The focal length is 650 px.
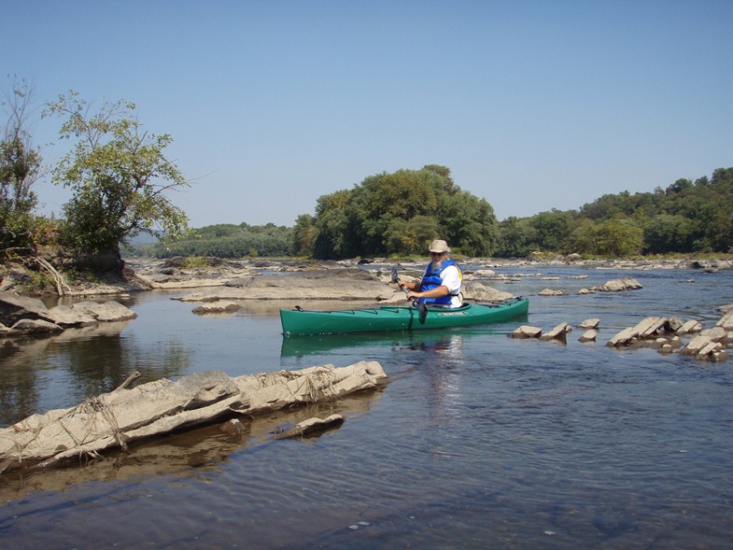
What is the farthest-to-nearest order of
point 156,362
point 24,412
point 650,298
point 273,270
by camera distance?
point 273,270
point 650,298
point 156,362
point 24,412

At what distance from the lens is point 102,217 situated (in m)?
22.9

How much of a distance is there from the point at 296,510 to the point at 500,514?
1371 millimetres

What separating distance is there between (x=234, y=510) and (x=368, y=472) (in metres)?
1.15

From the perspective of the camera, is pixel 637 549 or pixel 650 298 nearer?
pixel 637 549

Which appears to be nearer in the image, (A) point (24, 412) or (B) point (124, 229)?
(A) point (24, 412)

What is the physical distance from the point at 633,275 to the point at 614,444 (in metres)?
32.5

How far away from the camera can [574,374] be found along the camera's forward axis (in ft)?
28.9

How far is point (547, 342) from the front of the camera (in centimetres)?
1184

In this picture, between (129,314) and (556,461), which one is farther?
(129,314)

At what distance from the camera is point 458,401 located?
738cm

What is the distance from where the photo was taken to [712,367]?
9.09 meters

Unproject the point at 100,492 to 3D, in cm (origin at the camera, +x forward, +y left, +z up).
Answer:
(471, 193, -158)

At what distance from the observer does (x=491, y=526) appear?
163 inches

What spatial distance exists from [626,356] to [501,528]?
6.90 m

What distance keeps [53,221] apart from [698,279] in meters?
27.3

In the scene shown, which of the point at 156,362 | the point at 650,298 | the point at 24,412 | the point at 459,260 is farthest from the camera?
the point at 459,260

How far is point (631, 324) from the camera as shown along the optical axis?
565 inches

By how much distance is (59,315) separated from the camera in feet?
44.6

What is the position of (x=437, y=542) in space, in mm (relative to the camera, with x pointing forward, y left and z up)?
(3920, -428, -1611)

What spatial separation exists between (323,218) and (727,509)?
76404 millimetres

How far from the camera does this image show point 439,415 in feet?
22.4

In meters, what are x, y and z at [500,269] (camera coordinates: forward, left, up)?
(46.12, -9.48, 0.40)
